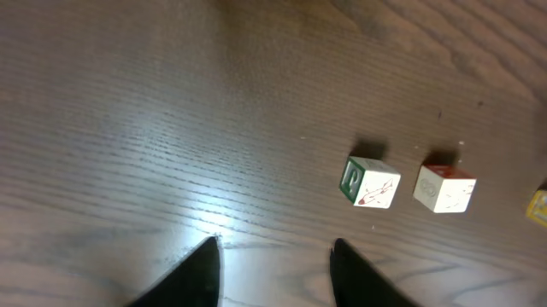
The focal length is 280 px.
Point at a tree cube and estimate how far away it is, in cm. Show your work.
Pixel: (369, 182)
Endpoints: (343, 175), (395, 191)
Size in the image = √((395 - 343)² + (191 - 175)²) = 54 px
True size ≈ 4.1 cm
Distance = focal length · true size / size in the image = 280 · 4.1 / 54 = 21.3 cm
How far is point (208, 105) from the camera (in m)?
0.192
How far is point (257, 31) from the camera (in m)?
0.182
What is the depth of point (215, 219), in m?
0.224
